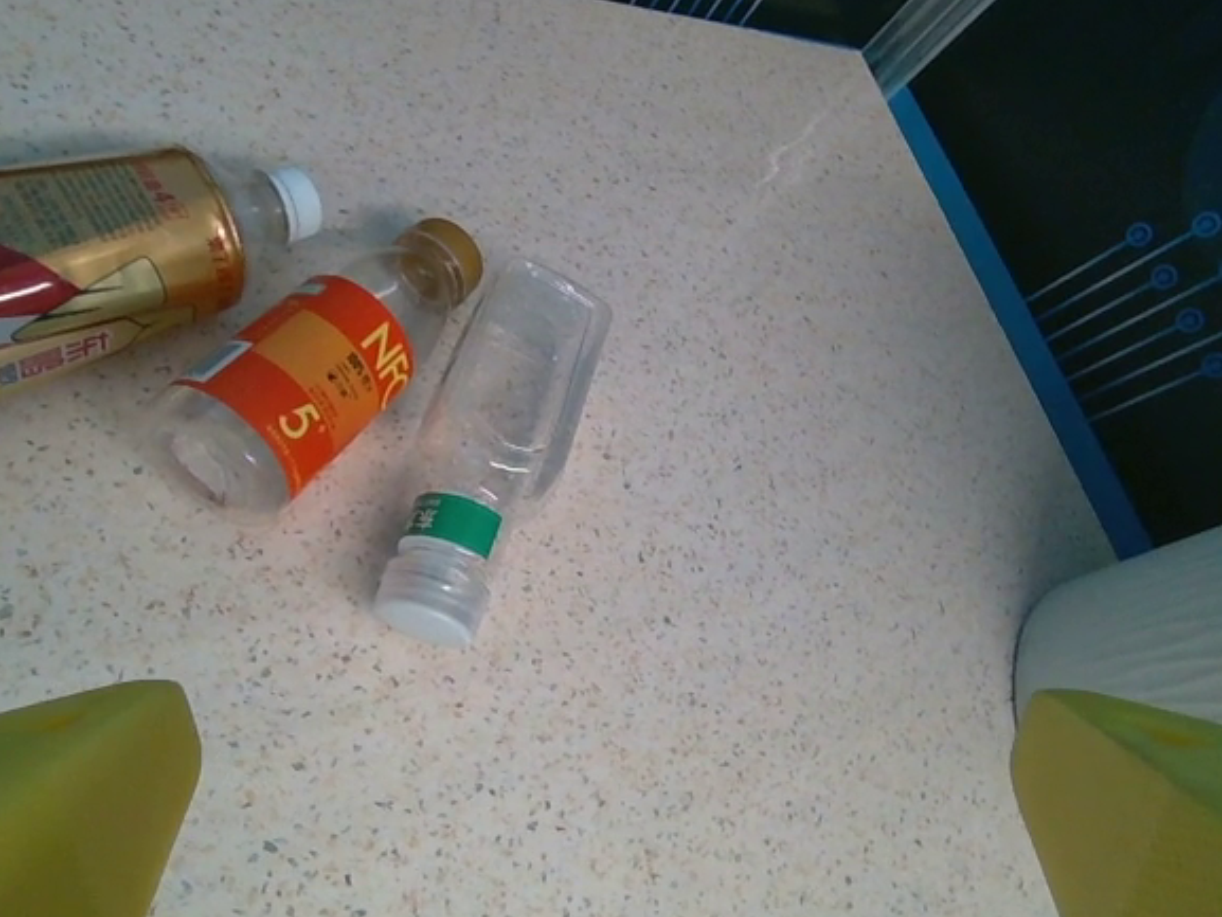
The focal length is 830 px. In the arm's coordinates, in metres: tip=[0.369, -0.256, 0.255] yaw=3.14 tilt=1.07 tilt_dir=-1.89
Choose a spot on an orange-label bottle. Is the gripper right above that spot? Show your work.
Orange-label bottle: pixel (310, 373)
Where the gripper would land: (262, 829)
Error right in the picture ≈ -0.020 m (as if seen from straight overhead; perspective puts the point's pixel right of the landing spot)
Error up in the picture ≈ 0.141 m
Picture right, in the arm's axes = (cos(yaw), sin(yaw)) = (cos(3.14), sin(3.14)) = (-1.000, 0.002)
Picture up, in the arm's axes = (-sin(yaw), cos(yaw)) = (-0.002, -1.000)
Move = error right · picture right + error up · picture up = -0.020 · (-1.000, 0.002) + 0.141 · (-0.002, -1.000) = (0.020, -0.141) m
Goal = tip + move = (0.369, -0.256) + (0.020, -0.141) = (0.389, -0.397) m
Distance to move = √(0.020² + (-0.141)²) = 0.142 m
Lined up (within 0.02 m)? 0.142 ≥ 0.02, so no
